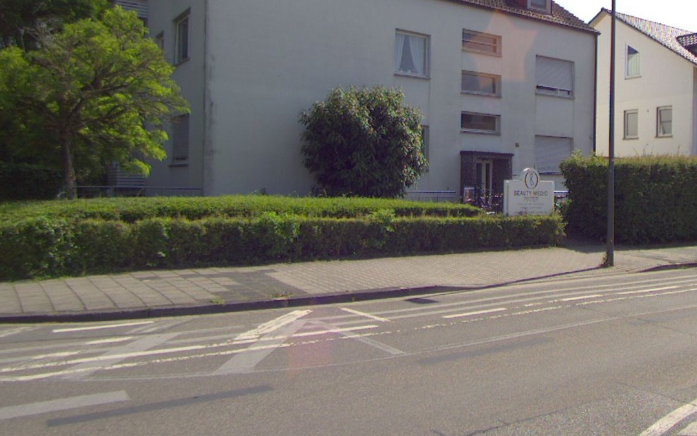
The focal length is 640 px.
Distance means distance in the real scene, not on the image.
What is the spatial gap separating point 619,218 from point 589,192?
1118 mm

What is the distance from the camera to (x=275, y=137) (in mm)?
18361

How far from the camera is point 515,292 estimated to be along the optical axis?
32.4ft

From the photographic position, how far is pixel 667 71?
28754mm

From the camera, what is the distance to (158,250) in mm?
11241

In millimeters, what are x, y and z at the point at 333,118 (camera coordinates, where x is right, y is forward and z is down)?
(-364, 17246, -2574)

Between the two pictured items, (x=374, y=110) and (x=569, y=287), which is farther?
(x=374, y=110)

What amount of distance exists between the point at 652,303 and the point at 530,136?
1532cm

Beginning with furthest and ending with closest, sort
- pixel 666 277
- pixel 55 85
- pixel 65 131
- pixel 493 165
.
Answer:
pixel 493 165 → pixel 65 131 → pixel 55 85 → pixel 666 277

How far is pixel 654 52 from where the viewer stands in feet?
96.3

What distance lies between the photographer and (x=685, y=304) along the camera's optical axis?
839cm

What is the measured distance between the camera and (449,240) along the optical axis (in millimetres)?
14156

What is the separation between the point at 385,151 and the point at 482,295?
26.8 ft

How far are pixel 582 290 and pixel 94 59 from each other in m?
9.97

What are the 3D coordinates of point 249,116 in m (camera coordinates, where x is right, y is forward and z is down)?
(-2.68, 17.99, -2.71)

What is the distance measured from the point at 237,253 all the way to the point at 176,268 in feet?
3.68

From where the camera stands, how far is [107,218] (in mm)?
10917

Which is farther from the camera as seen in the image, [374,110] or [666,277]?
[374,110]

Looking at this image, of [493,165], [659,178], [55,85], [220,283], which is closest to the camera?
[220,283]

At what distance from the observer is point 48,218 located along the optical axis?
10561 mm

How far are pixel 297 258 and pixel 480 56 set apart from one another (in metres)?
12.4

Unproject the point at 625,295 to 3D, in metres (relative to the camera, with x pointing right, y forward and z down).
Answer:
(4.20, 9.28, 1.14)

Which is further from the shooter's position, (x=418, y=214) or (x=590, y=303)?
(x=418, y=214)
